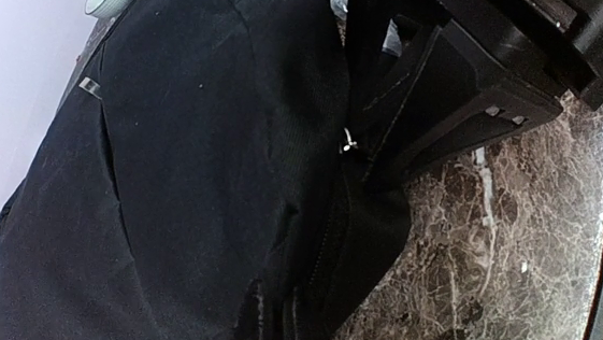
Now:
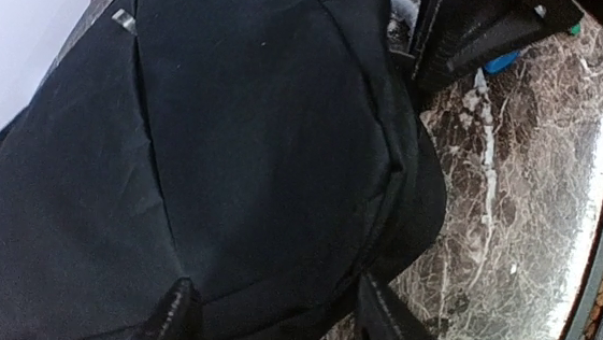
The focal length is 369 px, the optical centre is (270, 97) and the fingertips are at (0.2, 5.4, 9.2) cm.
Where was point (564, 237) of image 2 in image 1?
[574, 223]
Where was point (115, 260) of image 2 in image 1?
[102, 322]
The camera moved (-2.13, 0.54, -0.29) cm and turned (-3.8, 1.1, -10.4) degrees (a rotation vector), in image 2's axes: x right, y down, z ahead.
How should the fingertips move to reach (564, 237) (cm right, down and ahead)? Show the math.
In image 1: (574, 223)
Lens distortion: too large to triangulate
Estimated depth ≈ 14.1 cm
Right of the camera ≈ 15.5 cm
Down from the camera ≈ 7.3 cm
Offset = (right, down, depth) − fingertips = (15.5, 7.3, 14.1) − (0.2, 5.4, 9.2) = (15.3, 1.9, 4.9) cm
Between the fingers? no
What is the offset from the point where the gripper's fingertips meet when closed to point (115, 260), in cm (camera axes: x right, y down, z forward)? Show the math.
In image 1: (102, 322)
Lens distortion: too large to triangulate
Estimated depth ≈ 15.5 cm
Right of the camera ≈ -7.4 cm
Down from the camera ≈ 7.9 cm
Offset = (right, down, depth) − fingertips = (-7.4, 7.9, 15.5) − (0.2, 5.4, 9.2) = (-7.6, 2.5, 6.3) cm
Between the fingers? no
